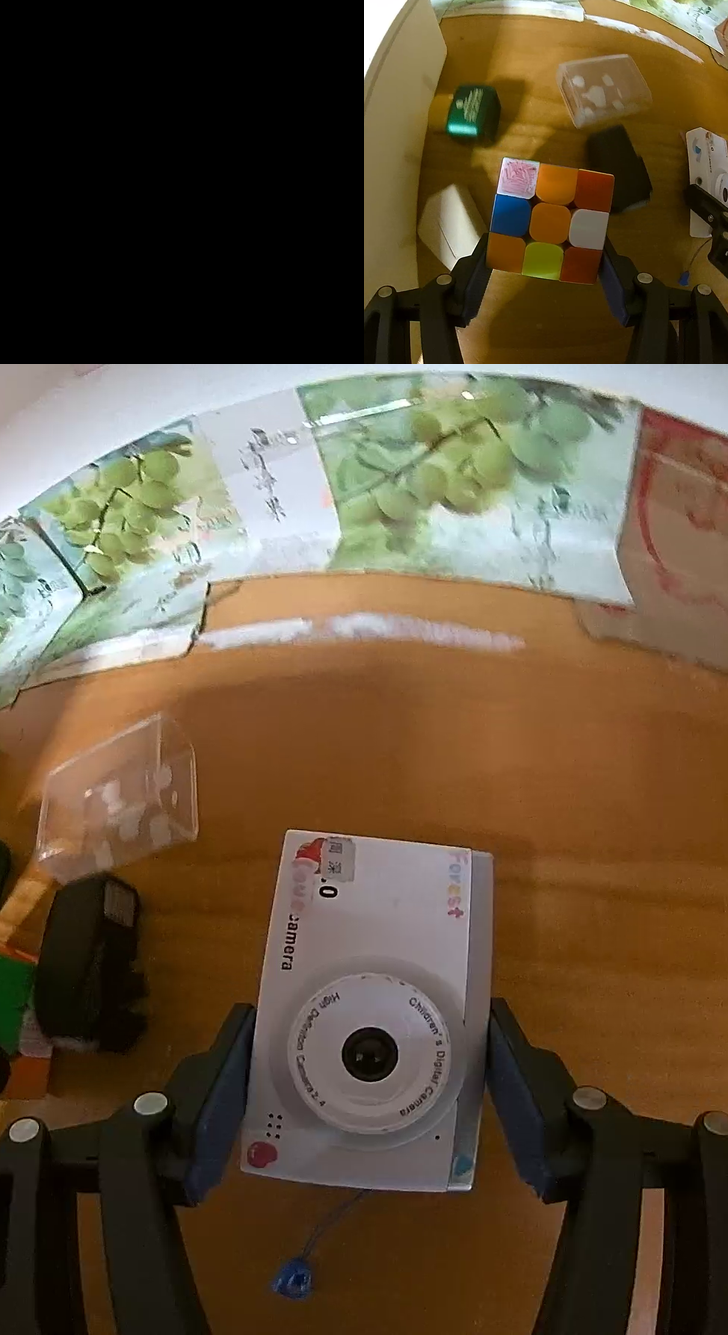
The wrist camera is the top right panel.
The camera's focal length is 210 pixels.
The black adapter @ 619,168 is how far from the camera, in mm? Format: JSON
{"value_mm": 127}
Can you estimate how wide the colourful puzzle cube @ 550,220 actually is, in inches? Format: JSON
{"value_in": 2.0}
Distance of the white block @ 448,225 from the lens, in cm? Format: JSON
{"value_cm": 11.7}
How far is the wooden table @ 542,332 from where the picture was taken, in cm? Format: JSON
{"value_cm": 13.8}
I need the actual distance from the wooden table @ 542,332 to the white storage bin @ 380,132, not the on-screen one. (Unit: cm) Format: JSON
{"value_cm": 17.6}
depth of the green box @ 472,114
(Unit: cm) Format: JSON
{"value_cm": 11.0}
